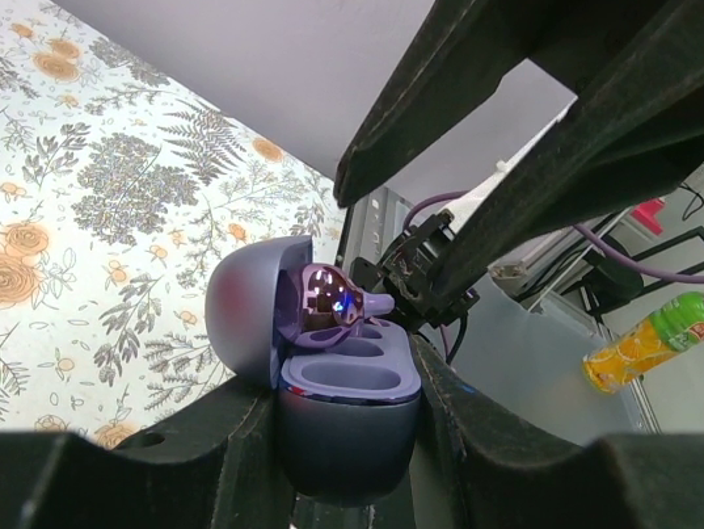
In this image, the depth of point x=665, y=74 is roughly 8.7 centimeters.
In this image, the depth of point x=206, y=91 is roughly 68.3 centimeters.
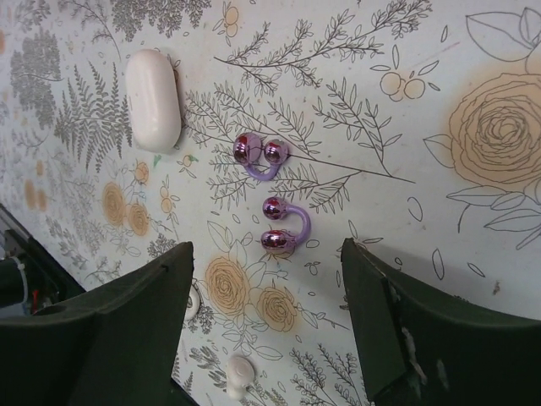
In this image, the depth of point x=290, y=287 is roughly 18.7 centimeters.
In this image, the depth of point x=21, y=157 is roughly 43.5 centimeters.
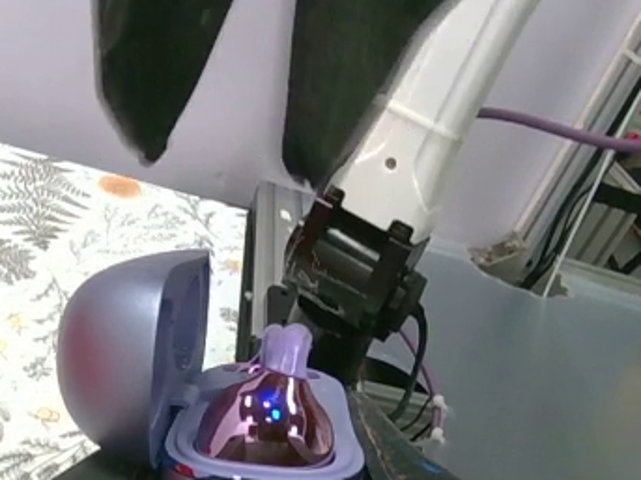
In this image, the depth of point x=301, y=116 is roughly 8.8 centimeters.
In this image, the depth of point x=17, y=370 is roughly 44.7 centimeters.
